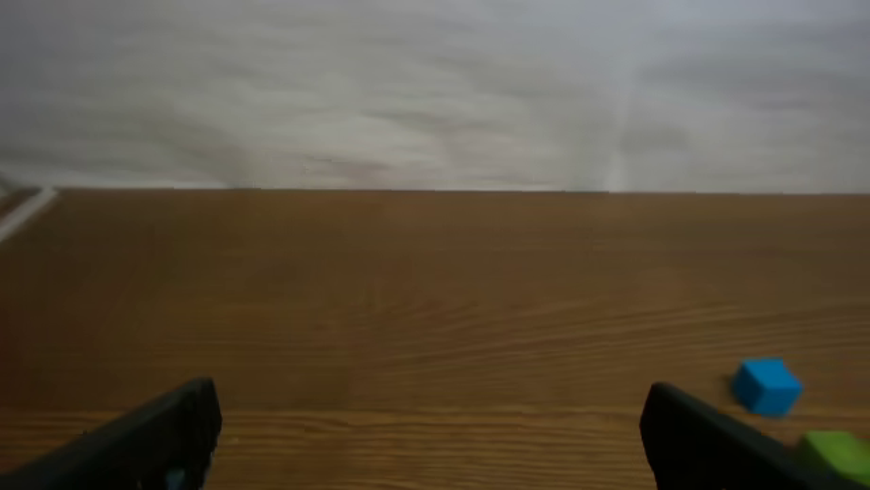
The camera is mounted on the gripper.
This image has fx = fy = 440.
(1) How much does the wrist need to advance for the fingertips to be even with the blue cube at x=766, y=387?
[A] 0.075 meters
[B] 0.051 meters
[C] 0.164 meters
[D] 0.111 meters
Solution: [C] 0.164 meters
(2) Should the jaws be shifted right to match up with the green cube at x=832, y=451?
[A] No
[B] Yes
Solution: [B] Yes
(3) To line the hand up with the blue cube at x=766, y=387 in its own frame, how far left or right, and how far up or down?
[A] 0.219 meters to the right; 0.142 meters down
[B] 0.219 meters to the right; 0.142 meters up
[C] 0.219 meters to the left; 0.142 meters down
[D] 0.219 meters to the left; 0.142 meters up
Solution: [A] 0.219 meters to the right; 0.142 meters down
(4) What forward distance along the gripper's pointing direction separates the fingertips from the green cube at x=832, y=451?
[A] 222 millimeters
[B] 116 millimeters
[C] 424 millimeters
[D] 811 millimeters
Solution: [B] 116 millimeters
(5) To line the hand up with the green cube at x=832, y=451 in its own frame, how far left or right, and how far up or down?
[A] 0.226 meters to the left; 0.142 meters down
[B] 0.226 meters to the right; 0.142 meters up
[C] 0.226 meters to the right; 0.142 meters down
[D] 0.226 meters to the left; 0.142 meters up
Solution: [C] 0.226 meters to the right; 0.142 meters down
